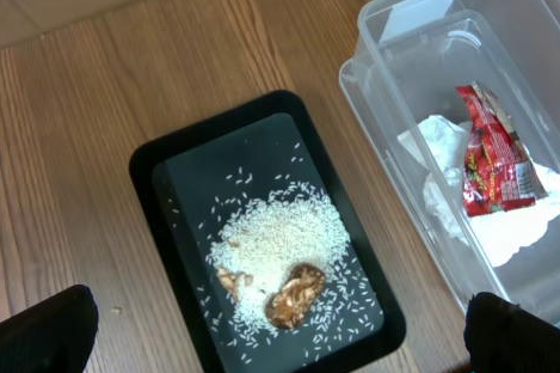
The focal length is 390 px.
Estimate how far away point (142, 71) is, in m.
0.438
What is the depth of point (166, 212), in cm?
40.6
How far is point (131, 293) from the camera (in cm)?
39.0
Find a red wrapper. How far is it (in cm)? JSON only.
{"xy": [500, 187], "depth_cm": 36.0}
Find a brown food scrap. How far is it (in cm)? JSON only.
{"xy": [288, 306], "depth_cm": 38.0}
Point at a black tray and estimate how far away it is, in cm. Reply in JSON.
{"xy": [251, 139], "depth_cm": 42.3}
